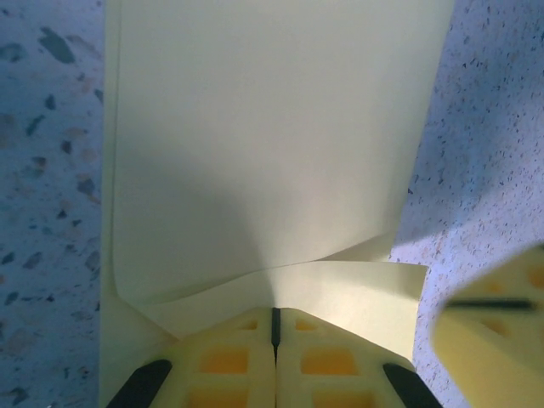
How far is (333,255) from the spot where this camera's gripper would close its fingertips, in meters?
0.027

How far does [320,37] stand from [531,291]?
0.084 metres

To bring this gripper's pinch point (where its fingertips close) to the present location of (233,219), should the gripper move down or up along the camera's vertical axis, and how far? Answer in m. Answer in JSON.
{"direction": "up", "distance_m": 0.031}

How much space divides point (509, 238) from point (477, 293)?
145 mm

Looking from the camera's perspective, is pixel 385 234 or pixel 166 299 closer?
pixel 166 299

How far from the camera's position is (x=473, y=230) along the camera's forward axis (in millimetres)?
165

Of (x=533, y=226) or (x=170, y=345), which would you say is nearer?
(x=170, y=345)

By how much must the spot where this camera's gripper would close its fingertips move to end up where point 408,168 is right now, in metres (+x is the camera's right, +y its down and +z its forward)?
(0.046, -0.046, 0.021)

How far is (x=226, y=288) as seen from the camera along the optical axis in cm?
8.1

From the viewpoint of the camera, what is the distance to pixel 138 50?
5.5 centimetres

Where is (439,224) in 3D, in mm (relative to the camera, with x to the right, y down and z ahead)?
(72, 9, 141)

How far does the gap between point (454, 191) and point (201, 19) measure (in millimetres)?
125

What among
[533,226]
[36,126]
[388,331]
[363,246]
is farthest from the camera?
[533,226]

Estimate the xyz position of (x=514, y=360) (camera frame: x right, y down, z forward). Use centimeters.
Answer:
(5.3, 3.4, 7.2)

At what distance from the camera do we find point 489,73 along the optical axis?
0.421 ft

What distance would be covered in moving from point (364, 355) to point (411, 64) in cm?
8.3

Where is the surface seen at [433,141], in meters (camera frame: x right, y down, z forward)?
(0.058, -0.022, 0.118)

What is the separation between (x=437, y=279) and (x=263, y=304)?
0.104m

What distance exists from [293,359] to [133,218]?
41 mm

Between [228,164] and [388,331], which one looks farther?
[388,331]

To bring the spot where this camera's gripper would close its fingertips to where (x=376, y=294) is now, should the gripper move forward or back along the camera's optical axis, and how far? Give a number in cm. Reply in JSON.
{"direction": "forward", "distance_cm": 3.2}

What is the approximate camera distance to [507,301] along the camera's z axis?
3.36 inches

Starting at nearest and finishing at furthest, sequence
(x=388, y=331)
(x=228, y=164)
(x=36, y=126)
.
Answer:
(x=36, y=126) < (x=228, y=164) < (x=388, y=331)

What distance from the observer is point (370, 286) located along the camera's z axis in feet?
0.395

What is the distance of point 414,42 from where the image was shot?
96 millimetres

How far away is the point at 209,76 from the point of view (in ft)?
0.209

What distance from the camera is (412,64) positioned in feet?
0.324
